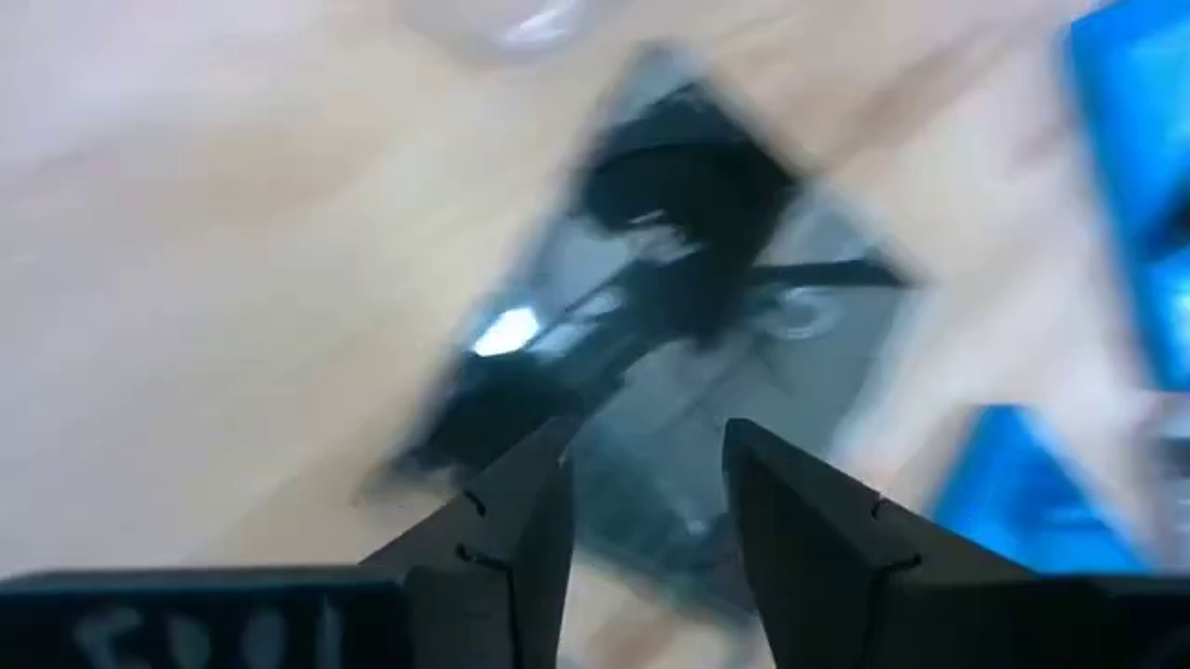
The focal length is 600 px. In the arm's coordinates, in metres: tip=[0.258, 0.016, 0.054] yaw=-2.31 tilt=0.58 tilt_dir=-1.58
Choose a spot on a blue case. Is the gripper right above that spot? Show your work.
Blue case: pixel (1129, 39)
Going straight down, the gripper lands at: (549, 417)
Offset right in the picture ≈ 0.234 m
Offset up in the picture ≈ 0.142 m
Picture right, in the arm's axes = (cos(yaw), sin(yaw)) = (cos(-2.31), sin(-2.31)) = (-0.674, -0.739)
Picture up, in the arm's axes = (-sin(yaw), cos(yaw)) = (0.739, -0.674)
Move = offset right · picture right + offset up · picture up = 0.234 · (-0.674, -0.739) + 0.142 · (0.739, -0.674) = (-0.053, -0.269) m
Target = tip + move = (0.258, 0.016) + (-0.053, -0.269) = (0.205, -0.253) m
Distance to move = √((-0.053)² + (-0.269)²) = 0.274 m
Lined up (within 0.02 m)? 0.274 ≥ 0.02, so no
